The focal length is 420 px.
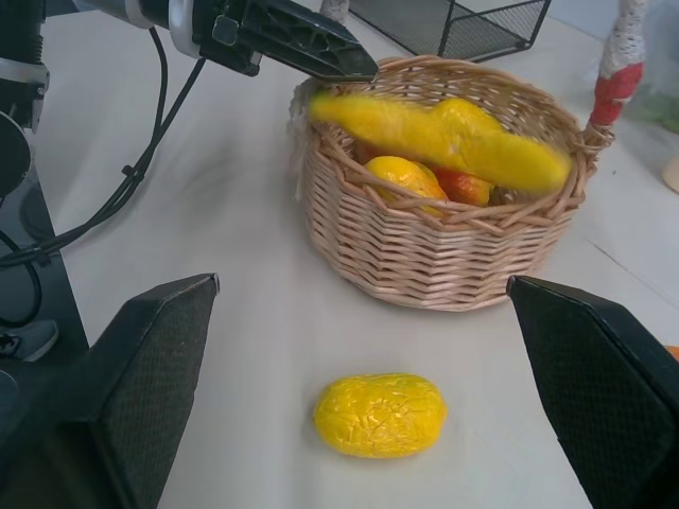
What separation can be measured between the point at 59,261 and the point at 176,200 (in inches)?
3.93

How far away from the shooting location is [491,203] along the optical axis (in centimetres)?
33.6

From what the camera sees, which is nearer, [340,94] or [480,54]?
[340,94]

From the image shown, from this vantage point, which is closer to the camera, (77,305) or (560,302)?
(560,302)

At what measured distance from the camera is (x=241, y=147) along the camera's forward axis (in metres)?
0.410

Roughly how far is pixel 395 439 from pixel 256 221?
20.8 centimetres

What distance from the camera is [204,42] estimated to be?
214mm

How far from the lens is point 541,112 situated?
0.324 meters

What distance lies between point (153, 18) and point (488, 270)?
23.7 centimetres

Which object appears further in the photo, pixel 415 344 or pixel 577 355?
pixel 415 344

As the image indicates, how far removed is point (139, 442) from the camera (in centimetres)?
6.1

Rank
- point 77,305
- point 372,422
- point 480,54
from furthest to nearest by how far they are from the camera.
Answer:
1. point 480,54
2. point 77,305
3. point 372,422

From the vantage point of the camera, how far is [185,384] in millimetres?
81

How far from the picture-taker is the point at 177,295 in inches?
3.06

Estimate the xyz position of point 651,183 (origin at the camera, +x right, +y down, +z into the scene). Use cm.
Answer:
(32.3, -7.0, 41.9)

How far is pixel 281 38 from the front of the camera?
213 mm

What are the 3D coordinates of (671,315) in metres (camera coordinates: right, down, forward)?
(0.258, 0.048, 0.316)

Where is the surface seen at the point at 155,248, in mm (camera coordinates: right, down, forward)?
(-139, -4, 328)

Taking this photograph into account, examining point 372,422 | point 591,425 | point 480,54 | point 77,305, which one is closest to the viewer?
point 591,425

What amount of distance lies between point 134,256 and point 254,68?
0.578 ft

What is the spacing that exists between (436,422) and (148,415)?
0.628 feet

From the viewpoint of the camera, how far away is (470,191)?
0.315 metres

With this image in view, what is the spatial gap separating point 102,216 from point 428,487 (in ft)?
0.990
